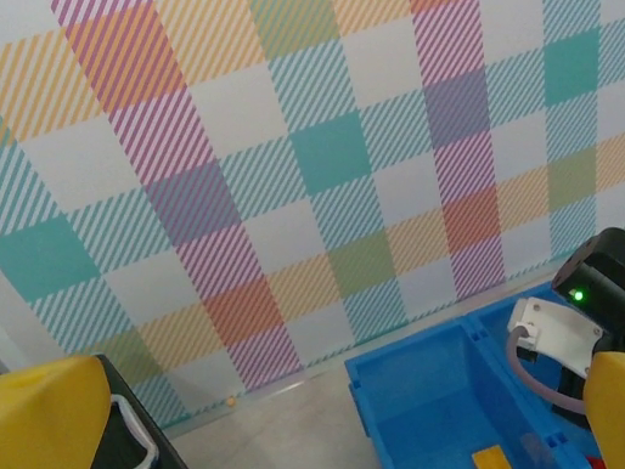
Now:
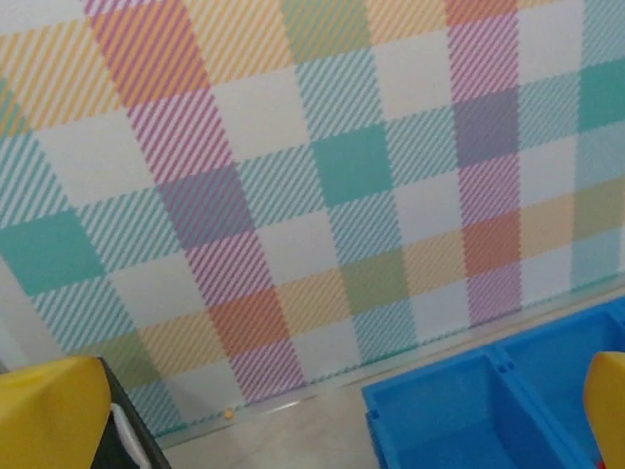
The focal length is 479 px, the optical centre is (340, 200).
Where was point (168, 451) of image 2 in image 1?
[175, 441]
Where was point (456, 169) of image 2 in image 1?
[431, 150]
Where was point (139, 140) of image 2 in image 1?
[122, 143]
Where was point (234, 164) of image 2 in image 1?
[216, 160]
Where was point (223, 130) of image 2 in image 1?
[202, 128]
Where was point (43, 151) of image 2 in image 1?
[29, 160]
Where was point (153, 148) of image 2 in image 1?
[137, 151]
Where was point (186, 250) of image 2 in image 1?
[177, 247]
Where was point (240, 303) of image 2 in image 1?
[233, 293]
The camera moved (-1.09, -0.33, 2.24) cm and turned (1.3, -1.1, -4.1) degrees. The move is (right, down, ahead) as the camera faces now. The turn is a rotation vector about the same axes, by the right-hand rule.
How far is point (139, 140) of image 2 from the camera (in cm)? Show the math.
Match in image 1: (122, 143)
Lens distortion: small
With the camera's turn undone = (122, 143) rotated by (-1.3, 1.1, 4.1) degrees = (138, 139)
Shift in x = 138 - 139 = -1 px, too small to triangulate
Depth by eye ≈ 49.0 cm
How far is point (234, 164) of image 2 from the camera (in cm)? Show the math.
Match in image 1: (216, 160)
Lens distortion: small
With the camera's turn undone = (216, 160) rotated by (-1.3, 1.1, 4.1) degrees = (229, 163)
Shift in x = 229 - 234 = -5 px, too small to triangulate
Depth by eye ≈ 52.7 cm
